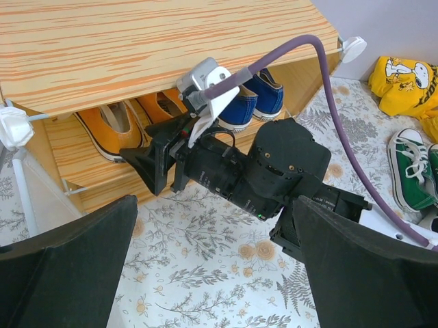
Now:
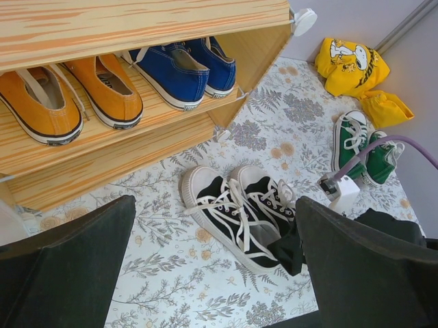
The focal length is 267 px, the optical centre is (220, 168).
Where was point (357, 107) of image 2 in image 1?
[417, 128]
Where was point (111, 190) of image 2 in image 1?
[163, 203]
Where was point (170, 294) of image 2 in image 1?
[211, 307]
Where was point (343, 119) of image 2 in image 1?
[397, 142]
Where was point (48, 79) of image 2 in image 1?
[117, 106]
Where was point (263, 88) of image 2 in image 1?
[311, 108]
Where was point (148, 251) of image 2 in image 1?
[193, 263]
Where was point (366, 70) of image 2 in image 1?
[427, 89]
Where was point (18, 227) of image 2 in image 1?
hidden
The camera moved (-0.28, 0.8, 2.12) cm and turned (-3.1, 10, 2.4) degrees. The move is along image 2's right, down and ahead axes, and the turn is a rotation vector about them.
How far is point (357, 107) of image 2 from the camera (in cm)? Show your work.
Match in image 1: (417, 128)
Lens distortion: small
Corrected for the turn = (417, 128) rotated by (3.1, -10, -2.4) degrees = (352, 111)
Disparity in x = 352 - 357 = -5 px, too small to triangulate
Estimated depth ≈ 87.6 cm
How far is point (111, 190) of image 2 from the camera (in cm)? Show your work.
Match in image 1: (163, 203)
Lens distortion: small
Corrected for the turn = (163, 203) rotated by (3.1, -10, -2.4) degrees = (114, 193)
Disparity in x = 114 - 111 = 3 px, too small to triangulate
Estimated depth ≈ 48.7 cm
